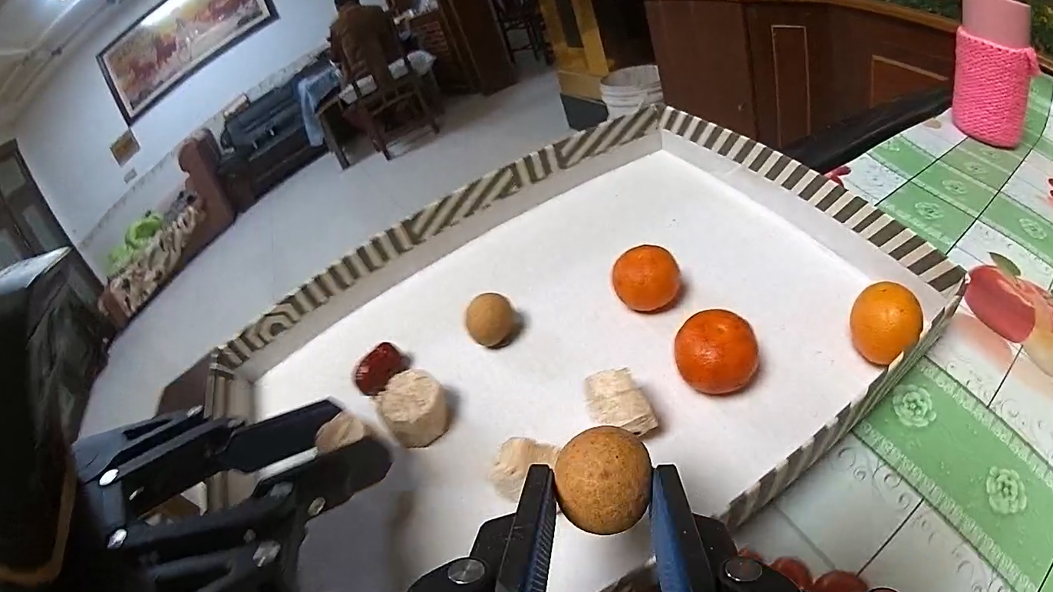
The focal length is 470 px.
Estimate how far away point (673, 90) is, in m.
1.436
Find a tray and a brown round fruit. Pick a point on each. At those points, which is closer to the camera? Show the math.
Tray: at (794, 423), depth ≈ 16.7 cm
Brown round fruit: at (603, 489), depth ≈ 10.9 cm
Comparison: 10.9 < 16.7
Closer to the camera: brown round fruit
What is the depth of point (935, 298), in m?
0.169
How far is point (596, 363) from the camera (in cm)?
20.3
